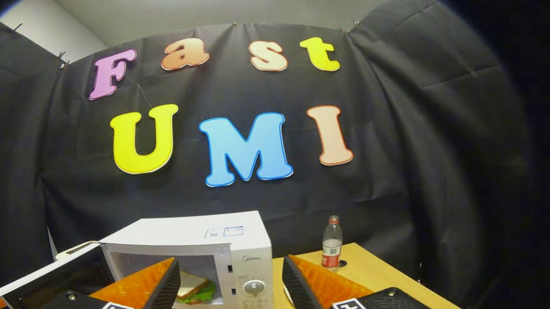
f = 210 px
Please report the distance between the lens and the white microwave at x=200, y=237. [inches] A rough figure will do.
15 inches.
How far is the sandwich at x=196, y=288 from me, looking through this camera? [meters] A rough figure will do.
0.37 meters.
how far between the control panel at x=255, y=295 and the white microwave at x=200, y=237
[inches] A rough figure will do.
8 inches.
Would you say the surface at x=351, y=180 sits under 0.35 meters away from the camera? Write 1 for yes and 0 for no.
0
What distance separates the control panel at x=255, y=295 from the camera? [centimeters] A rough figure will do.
33 centimeters.
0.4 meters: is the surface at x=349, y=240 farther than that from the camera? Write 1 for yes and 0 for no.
1
